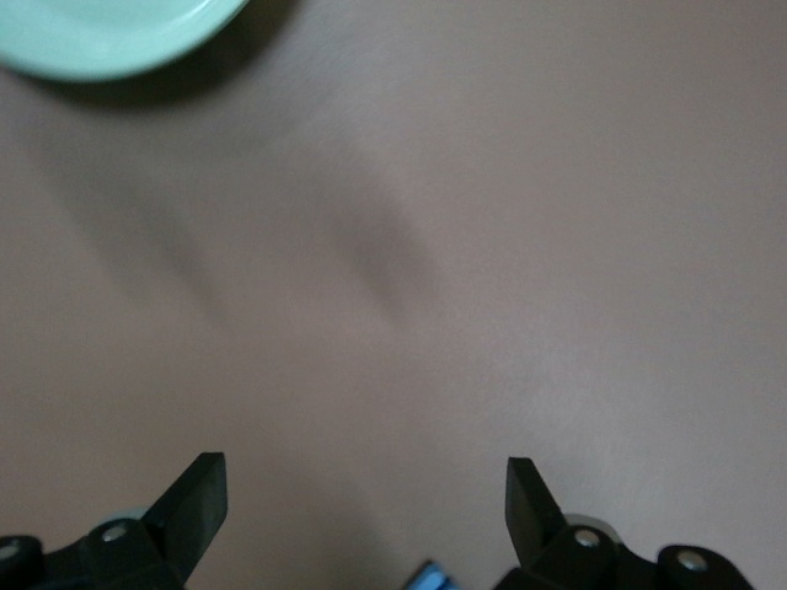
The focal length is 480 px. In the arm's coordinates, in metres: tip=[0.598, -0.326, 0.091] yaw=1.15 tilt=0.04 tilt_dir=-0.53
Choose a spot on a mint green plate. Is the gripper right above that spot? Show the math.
Mint green plate: at (58, 39)
Going straight down, the gripper lands at: (379, 392)
Offset right in the image ≈ -0.145 m
Offset up in the image ≈ 0.177 m
Image right, in the arm's axes = (cos(yaw), sin(yaw)) = (cos(1.15), sin(1.15)) = (0.408, 0.913)
Image up, in the arm's axes = (-sin(yaw), cos(yaw)) = (-0.913, 0.408)
Move = offset right × image right + offset up × image up = -0.145 × (0.408, 0.913) + 0.177 × (-0.913, 0.408) = (-0.221, -0.060) m
Goal = tip + move = (0.598, -0.326) + (-0.221, -0.060) = (0.377, -0.386) m
Length of the move = √((-0.221)² + (-0.060)²) = 0.229 m
Lined up (within 0.02 m)? 0.229 ≥ 0.02, so no
